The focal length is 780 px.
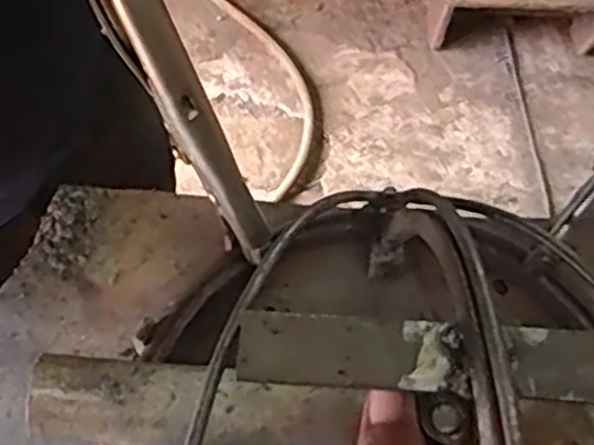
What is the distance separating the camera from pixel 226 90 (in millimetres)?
1437

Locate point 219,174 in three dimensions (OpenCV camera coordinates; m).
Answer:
(-0.029, -0.018, 0.287)

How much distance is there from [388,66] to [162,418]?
4.231ft

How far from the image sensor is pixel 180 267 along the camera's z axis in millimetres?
353

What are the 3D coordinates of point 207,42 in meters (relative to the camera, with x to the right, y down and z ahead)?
(-0.173, -0.345, 1.477)

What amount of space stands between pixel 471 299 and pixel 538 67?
139.1cm

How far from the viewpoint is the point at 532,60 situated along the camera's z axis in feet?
5.108

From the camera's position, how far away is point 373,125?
1.433 m

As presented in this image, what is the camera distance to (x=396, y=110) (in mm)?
1451

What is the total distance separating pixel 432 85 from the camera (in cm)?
149.0

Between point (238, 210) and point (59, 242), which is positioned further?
point (59, 242)

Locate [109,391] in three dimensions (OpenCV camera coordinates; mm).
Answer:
(-69, 62, 279)

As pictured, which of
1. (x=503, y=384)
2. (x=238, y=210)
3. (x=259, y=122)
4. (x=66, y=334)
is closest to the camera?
(x=503, y=384)

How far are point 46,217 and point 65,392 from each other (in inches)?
4.01

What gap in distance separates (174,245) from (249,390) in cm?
9.3

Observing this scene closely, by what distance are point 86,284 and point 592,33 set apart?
142.4 centimetres

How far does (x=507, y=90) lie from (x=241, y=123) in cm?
50.1

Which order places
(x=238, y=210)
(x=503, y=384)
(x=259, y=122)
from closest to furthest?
(x=503, y=384)
(x=238, y=210)
(x=259, y=122)

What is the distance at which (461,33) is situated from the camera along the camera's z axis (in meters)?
1.575

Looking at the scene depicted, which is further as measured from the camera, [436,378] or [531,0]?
[531,0]

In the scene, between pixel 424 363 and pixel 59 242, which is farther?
pixel 59 242

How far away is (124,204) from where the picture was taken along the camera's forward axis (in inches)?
14.20

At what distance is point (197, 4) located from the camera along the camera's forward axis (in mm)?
1505
